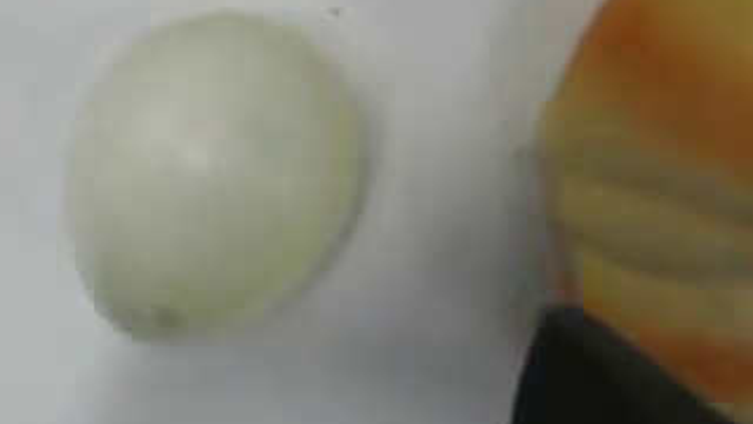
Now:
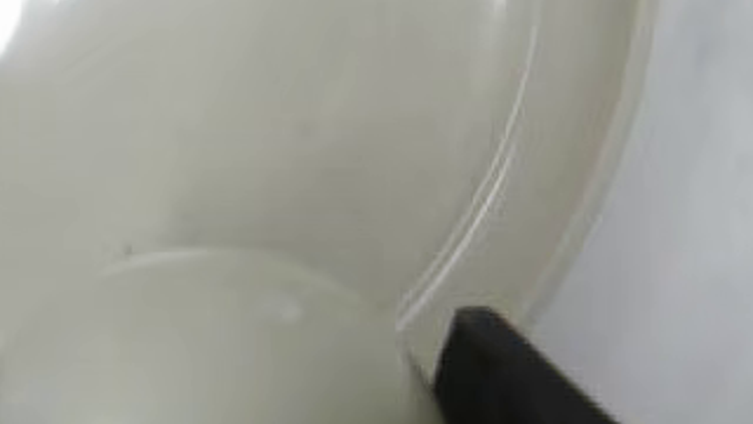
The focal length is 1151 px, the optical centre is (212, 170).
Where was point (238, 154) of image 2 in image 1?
out of view
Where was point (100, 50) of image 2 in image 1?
out of view
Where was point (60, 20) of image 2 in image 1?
out of view
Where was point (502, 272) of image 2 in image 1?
out of view
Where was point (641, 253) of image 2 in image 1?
out of view
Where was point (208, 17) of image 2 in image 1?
out of view
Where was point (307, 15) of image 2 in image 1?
out of view
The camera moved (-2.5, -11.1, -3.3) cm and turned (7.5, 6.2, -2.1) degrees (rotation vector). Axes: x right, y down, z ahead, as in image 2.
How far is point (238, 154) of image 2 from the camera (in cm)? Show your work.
Match in image 1: out of view, so can't triangulate
Depth: about 20.9 cm
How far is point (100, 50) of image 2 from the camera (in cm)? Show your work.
Match in image 1: out of view, so can't triangulate
Depth: about 21.0 cm
